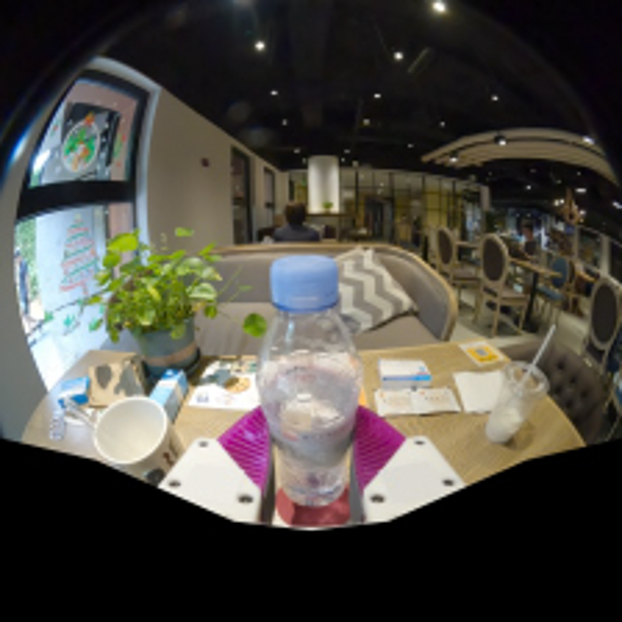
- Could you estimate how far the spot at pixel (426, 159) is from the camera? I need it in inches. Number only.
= 178.2
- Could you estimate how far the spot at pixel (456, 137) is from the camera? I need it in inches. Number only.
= 117.8
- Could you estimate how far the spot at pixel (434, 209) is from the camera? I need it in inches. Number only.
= 212.8
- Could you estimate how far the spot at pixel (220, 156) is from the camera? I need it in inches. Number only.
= 101.4
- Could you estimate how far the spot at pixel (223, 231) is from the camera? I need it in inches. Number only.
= 118.1
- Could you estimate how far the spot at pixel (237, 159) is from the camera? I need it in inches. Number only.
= 130.7
